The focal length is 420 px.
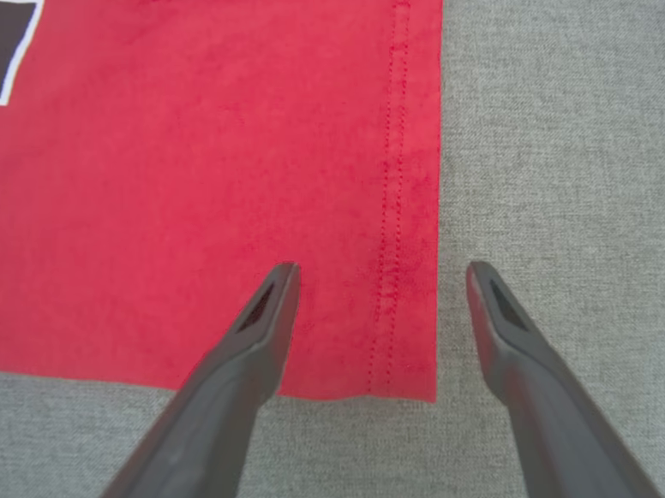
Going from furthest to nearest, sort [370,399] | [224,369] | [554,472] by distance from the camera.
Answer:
[370,399] → [224,369] → [554,472]

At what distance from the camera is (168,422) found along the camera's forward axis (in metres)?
0.071

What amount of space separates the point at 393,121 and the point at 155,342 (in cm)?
10.1

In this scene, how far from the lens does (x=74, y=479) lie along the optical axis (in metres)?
0.143

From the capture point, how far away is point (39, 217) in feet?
0.475

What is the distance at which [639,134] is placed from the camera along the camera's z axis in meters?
0.130

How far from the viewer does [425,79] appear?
136 millimetres

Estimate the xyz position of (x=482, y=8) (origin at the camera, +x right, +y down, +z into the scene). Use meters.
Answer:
(0.054, -0.088, 0.143)

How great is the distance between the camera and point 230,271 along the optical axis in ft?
0.448

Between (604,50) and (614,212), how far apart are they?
6.1cm

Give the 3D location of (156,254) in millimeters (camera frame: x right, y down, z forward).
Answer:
(-54, 1, 140)

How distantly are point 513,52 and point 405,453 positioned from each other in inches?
5.48

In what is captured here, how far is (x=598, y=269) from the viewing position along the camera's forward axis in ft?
0.415

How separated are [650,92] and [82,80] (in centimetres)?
19.5

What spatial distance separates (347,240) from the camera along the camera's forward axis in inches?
5.23

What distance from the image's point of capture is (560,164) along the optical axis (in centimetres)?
13.1

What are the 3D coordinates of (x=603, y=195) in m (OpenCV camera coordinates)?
(0.090, -0.018, 0.129)

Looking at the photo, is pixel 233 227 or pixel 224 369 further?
pixel 233 227

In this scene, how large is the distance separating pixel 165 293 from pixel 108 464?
56 mm

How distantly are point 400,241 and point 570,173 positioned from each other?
6.2cm

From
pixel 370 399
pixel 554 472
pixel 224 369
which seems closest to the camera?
pixel 554 472

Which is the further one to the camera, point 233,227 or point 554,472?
point 233,227
